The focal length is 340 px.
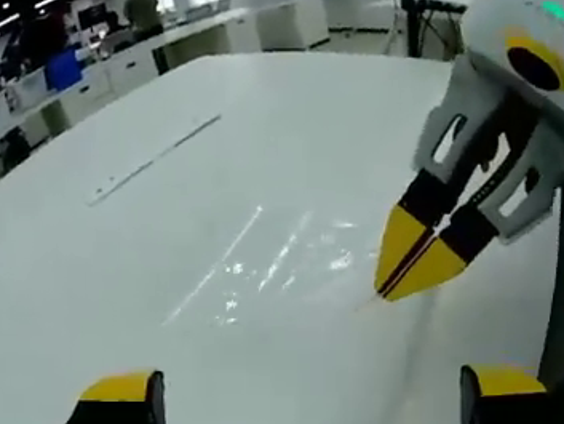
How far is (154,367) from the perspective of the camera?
0.249 m

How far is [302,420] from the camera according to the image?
19.7 centimetres

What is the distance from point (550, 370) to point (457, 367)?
0.081 m

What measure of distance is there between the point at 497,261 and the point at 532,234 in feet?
0.197

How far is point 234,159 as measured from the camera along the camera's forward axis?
489mm

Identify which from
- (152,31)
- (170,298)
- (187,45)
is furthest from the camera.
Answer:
(152,31)

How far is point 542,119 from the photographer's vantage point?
120mm

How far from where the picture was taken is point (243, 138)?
1.766 feet

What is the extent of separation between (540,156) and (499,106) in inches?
1.25

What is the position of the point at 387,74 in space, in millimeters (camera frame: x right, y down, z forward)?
(228, -304, 677)

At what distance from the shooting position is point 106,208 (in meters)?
0.466

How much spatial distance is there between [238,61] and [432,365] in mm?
1043

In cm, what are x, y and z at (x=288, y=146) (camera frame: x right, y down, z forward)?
(0.9, -9.5, 48.7)

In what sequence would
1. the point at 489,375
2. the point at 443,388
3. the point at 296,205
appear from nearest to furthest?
1. the point at 489,375
2. the point at 443,388
3. the point at 296,205

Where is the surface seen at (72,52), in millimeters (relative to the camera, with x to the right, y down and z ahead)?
(-1478, -1108, 1838)

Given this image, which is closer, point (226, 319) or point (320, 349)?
point (320, 349)

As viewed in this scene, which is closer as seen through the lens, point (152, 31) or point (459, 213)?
point (459, 213)

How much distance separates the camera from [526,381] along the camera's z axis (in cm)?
7.2

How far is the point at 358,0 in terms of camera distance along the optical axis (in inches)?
163.86

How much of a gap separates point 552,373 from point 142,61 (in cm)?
276.0

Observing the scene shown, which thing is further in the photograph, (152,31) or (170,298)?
(152,31)

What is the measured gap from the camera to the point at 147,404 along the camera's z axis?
3.21 inches

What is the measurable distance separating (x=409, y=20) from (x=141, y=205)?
0.914m
